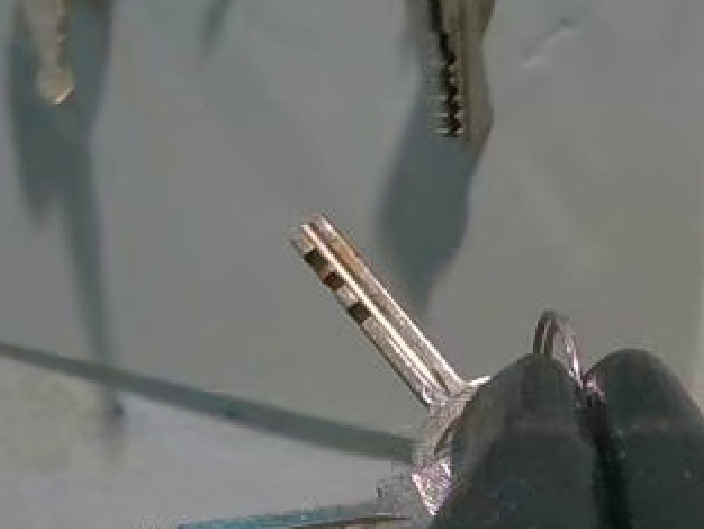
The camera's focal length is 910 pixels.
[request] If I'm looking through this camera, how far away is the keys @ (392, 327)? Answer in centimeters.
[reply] 11.8
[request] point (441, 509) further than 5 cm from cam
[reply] Yep.
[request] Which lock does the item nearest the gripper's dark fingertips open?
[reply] Can't tell from the photo.
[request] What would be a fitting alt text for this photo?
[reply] A metal key with dark notches angles up from beside two dark rounded fingertips, with other keys hanging against a grey surface.
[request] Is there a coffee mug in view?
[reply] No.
